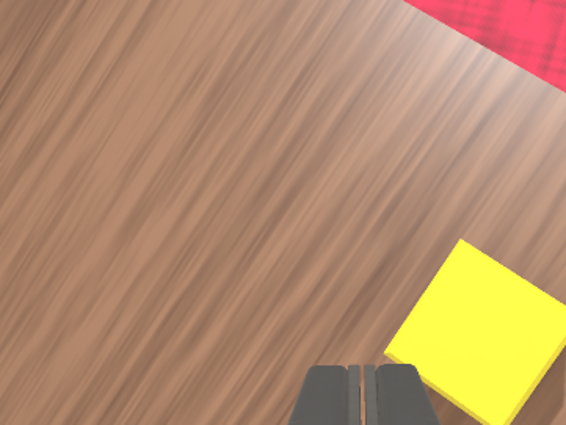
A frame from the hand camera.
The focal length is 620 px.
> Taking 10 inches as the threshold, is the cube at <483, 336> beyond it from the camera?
No
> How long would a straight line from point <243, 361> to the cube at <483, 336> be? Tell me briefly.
About 3.2 inches.
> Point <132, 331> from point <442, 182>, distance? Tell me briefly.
About 4.4 inches.
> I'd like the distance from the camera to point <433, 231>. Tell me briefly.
7.1 inches, roughly.
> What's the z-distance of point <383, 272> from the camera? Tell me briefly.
Approximately 7.2 inches.
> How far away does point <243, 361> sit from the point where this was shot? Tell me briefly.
Somewhere near 7.6 inches.
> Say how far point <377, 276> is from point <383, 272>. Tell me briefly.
Somewhere around 0.1 inches.
